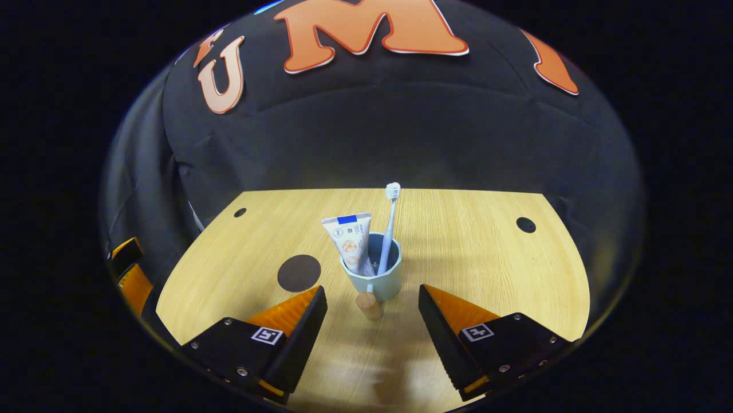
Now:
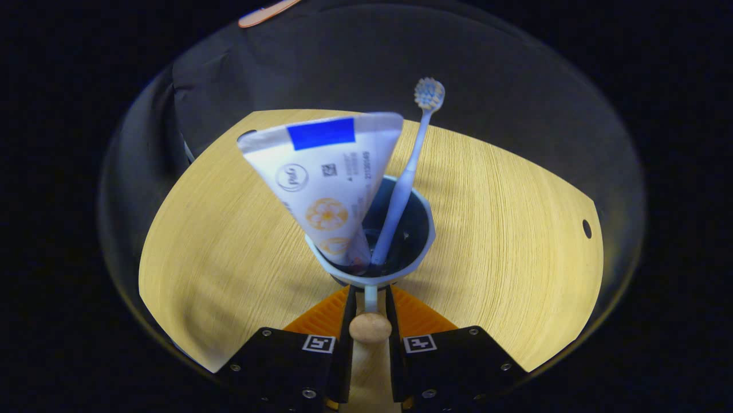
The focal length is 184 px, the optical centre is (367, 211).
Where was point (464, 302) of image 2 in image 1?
hidden
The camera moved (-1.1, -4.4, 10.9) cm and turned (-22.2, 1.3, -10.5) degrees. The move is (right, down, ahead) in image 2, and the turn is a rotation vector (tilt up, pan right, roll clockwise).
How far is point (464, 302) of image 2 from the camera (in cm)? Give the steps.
Match in image 1: hidden, so can't triangulate
Depth ~ 17.0 cm
